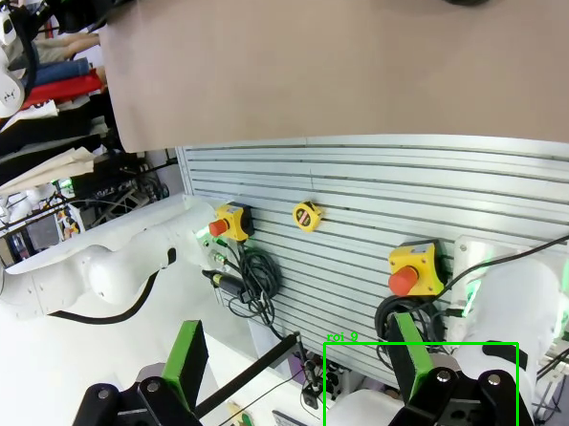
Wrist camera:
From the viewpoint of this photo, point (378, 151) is 563 millimetres away.
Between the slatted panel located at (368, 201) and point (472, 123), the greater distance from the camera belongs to the slatted panel located at (368, 201).
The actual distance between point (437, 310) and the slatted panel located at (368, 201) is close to 239 millimetres.
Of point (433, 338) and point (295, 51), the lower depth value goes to point (295, 51).
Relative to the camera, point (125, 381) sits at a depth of 1706 millimetres.
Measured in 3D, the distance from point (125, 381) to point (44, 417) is 562 millimetres.
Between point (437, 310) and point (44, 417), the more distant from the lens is point (44, 417).
